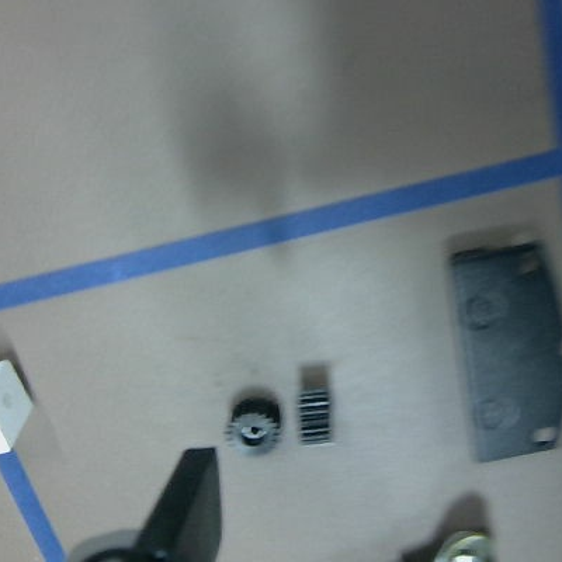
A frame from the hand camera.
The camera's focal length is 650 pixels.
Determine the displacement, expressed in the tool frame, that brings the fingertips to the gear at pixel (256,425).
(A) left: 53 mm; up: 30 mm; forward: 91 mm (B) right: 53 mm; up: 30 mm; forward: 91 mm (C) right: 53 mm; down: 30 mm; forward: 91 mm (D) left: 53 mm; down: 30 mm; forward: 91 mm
D
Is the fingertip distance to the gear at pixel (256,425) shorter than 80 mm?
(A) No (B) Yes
A
